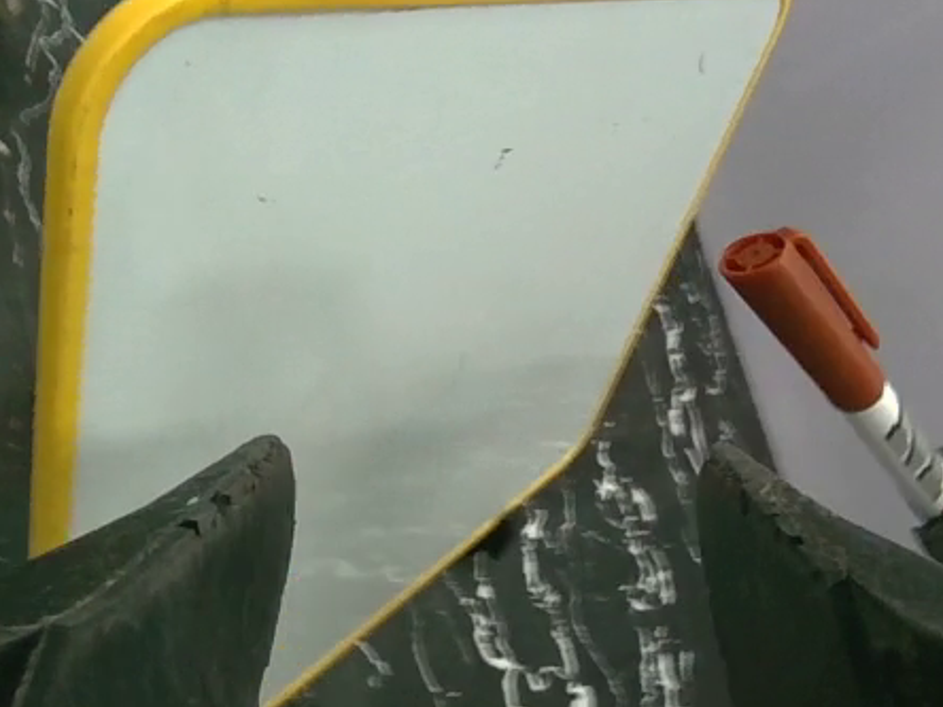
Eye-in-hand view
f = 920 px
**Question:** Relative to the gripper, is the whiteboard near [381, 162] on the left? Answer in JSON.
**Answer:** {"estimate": true}

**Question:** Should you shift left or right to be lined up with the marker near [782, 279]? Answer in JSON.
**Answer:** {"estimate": "right"}

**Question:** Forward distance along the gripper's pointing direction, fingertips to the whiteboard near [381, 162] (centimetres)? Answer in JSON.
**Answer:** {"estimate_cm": 8.5}

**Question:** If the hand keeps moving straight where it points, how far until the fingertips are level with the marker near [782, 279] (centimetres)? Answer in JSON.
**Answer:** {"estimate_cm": 2.3}

